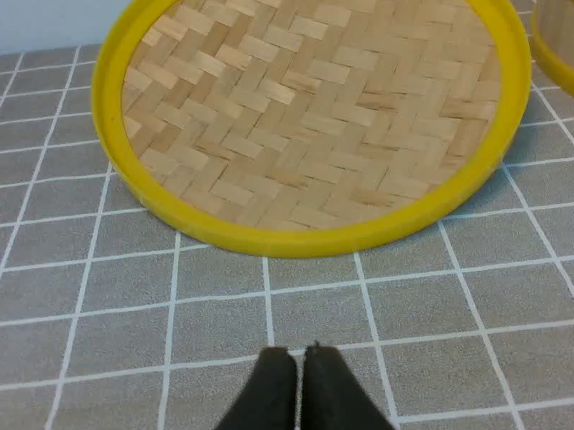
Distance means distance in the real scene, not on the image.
Query: Work out how far the spot at pixel <546, 253> is from the spot at pixel <360, 366>. Roughly is fine.
Result: 117 mm
Query: How far apart are the spot at pixel <358, 127> and the spot at pixel <412, 148> in real space, point to point? Roughly is fine.
Result: 36 mm
Query: Find the distance between the spot at pixel <546, 253> and the camera. Roughly is fine.
Result: 321 mm
Query: Camera distance of the spot at pixel <257, 188>? Roughly is fine.
Result: 358 mm
Query: What distance separates the spot at pixel <358, 127> from the camera? Roughly is fine.
Result: 375 mm
Query: Tell me the distance from the viewpoint to the spot at pixel <412, 148>. Roughly is fine.
Result: 357 mm
Query: How far back from the lens is the spot at pixel <360, 366>? Roughly is fine.
Result: 275 mm
Query: So how far is the spot at pixel <437, 224> from the spot at pixel <327, 189>? Roughly is fine.
Result: 62 mm
